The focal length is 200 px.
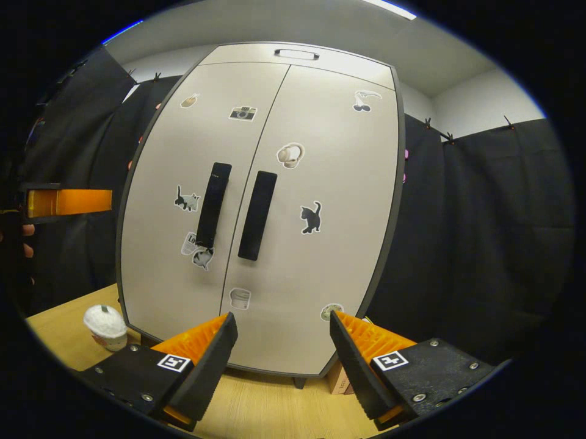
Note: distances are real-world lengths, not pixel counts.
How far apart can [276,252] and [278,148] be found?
19.3 cm

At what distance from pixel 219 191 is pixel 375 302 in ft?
2.82

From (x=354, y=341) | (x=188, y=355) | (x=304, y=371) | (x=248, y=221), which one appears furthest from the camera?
(x=304, y=371)

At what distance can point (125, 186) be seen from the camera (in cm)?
28.7

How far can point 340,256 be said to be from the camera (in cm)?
30.5

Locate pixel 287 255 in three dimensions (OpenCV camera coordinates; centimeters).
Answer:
(-0.8, 6.4, 30.4)

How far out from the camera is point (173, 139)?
294mm

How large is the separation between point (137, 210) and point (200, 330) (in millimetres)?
323

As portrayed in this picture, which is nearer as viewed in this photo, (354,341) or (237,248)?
(354,341)

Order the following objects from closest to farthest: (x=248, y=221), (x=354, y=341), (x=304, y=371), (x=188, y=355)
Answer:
(x=188, y=355)
(x=354, y=341)
(x=248, y=221)
(x=304, y=371)

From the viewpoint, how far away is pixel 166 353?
6.4 centimetres

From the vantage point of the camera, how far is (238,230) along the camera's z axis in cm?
30.1

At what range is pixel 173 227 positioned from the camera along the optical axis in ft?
0.97

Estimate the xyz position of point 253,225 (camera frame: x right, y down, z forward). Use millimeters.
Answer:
(-56, 9, 270)

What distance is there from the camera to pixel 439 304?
66.5cm

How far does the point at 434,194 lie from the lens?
0.79 m

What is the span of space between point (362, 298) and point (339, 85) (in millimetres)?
479

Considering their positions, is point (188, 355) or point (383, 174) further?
point (383, 174)

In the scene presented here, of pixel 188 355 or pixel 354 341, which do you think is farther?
pixel 354 341

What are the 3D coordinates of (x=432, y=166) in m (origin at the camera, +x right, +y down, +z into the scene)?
(0.735, -0.321, 0.800)

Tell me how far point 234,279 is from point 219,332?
0.665ft

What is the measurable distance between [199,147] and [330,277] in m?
0.34

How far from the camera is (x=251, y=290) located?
11.89 inches
